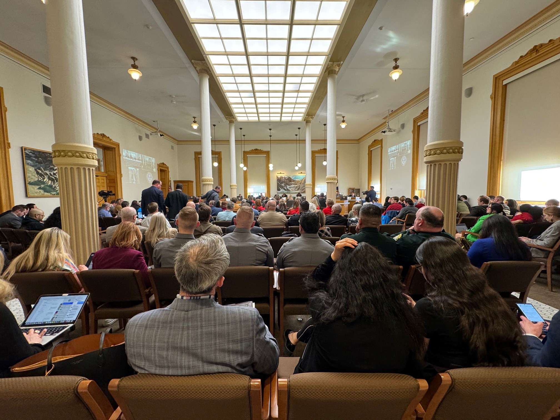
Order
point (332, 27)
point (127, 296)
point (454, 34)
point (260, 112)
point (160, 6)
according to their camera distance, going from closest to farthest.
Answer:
1. point (127, 296)
2. point (454, 34)
3. point (160, 6)
4. point (332, 27)
5. point (260, 112)

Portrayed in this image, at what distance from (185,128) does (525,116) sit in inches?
539

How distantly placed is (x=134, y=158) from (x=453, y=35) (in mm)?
12204

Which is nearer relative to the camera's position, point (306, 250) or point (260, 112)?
point (306, 250)

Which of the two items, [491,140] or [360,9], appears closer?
[360,9]

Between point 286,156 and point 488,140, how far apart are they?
38.0 feet

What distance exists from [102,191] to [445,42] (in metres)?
9.21

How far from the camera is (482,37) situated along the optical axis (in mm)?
5969

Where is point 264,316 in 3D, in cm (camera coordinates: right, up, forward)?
(-14, -94, 221)

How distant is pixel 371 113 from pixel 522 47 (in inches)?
248

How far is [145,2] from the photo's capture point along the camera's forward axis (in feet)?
15.0

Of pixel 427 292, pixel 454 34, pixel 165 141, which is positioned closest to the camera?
pixel 427 292

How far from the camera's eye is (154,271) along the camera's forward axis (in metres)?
1.88

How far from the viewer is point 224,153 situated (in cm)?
1653

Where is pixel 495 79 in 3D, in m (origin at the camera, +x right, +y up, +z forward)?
(5.55, 3.36, 6.39)

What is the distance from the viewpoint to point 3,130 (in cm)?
556

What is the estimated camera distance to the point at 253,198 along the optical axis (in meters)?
12.1

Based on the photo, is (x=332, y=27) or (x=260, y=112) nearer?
(x=332, y=27)

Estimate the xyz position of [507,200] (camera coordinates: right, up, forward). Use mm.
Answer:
(5118, 210, 5590)

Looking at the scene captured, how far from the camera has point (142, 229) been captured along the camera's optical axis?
368 cm

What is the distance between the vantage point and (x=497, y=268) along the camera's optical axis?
1920mm

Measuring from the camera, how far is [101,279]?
6.06 ft

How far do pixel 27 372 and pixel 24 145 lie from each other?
7.79 m
